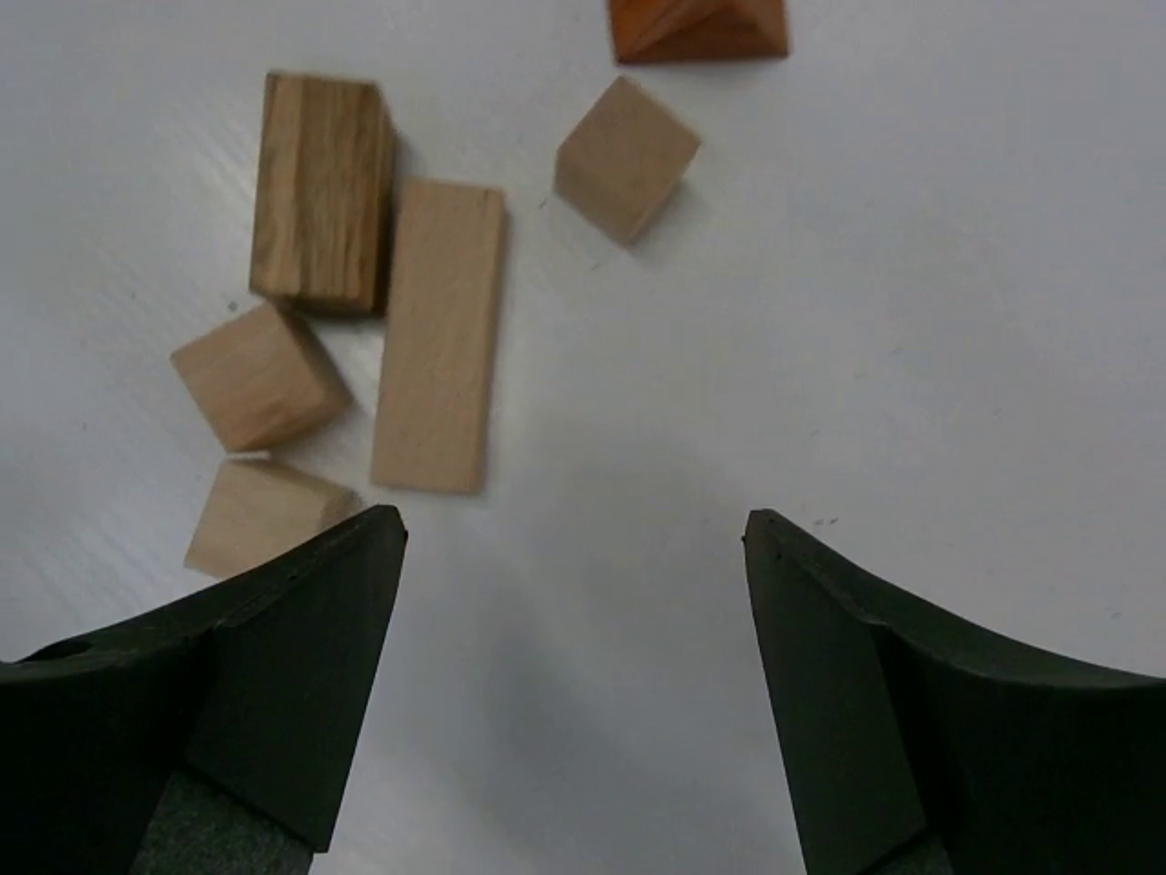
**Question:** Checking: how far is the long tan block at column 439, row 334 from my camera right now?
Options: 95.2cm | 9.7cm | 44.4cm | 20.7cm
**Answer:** 20.7cm

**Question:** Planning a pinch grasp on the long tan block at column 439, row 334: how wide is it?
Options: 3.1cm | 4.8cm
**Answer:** 3.1cm

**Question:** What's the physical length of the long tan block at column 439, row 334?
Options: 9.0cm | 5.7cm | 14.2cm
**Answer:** 9.0cm

